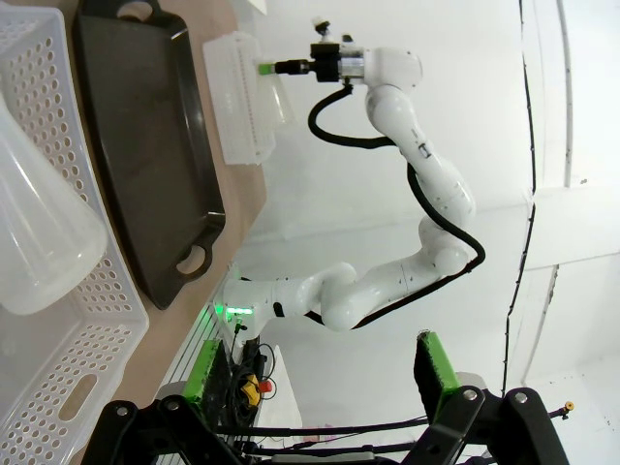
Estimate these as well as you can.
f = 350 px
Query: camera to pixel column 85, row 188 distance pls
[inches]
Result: Approximately 9.4 in
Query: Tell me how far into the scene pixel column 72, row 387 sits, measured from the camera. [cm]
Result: Approximately 21.9 cm
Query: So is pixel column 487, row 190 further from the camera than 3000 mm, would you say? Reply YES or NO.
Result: NO
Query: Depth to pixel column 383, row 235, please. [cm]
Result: Approximately 178.8 cm
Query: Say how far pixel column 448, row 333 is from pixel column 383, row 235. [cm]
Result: Approximately 80.4 cm
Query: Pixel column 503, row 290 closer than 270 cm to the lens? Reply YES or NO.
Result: YES
